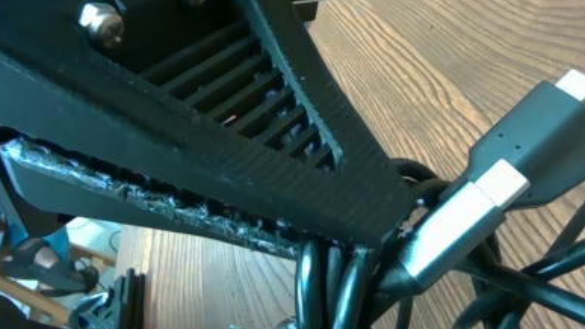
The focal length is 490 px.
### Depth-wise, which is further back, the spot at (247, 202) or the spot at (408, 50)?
The spot at (408, 50)

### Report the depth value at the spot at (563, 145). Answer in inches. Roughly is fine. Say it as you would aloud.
Three inches

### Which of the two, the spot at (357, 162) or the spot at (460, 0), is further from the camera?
The spot at (460, 0)

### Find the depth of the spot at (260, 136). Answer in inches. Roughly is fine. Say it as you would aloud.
Four inches

